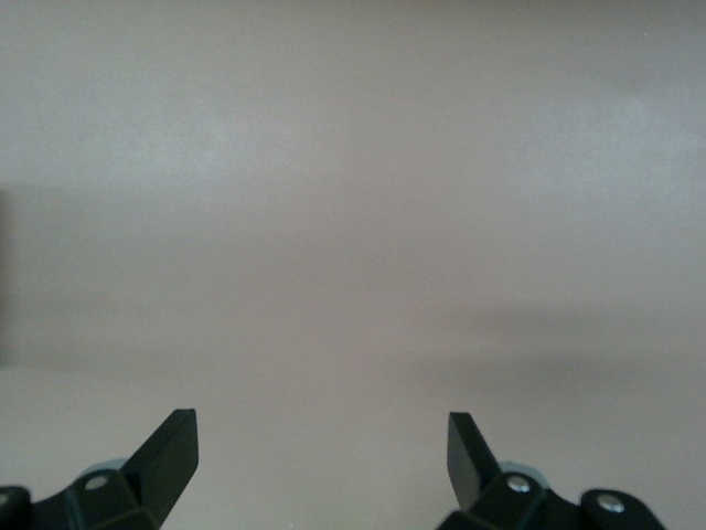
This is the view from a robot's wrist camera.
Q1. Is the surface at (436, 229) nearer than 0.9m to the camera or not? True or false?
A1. true

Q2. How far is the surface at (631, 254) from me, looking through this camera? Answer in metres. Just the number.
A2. 0.560

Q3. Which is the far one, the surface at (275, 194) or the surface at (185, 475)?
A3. surface at (275, 194)

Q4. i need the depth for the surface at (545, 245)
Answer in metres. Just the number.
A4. 0.561

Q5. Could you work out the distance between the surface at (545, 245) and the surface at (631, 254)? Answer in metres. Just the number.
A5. 0.116

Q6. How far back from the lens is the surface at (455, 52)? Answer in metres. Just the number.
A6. 0.529

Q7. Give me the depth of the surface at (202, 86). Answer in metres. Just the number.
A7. 0.539

